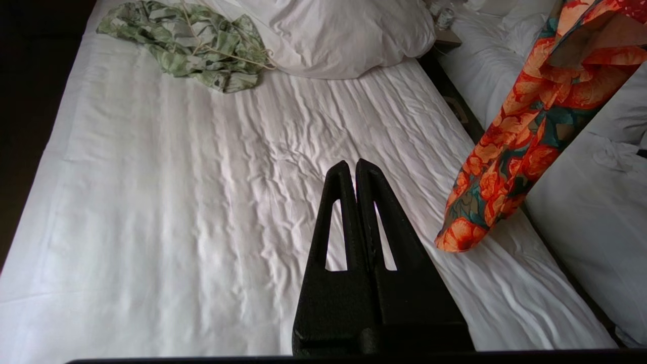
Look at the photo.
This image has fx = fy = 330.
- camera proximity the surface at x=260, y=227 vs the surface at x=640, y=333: The surface at x=260, y=227
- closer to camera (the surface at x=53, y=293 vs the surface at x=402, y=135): The surface at x=53, y=293
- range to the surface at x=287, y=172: 31.5 inches
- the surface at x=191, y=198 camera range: 26.9 inches
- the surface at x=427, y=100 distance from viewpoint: 45.4 inches
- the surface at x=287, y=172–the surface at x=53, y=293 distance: 19.3 inches
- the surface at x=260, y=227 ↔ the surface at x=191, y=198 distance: 6.1 inches
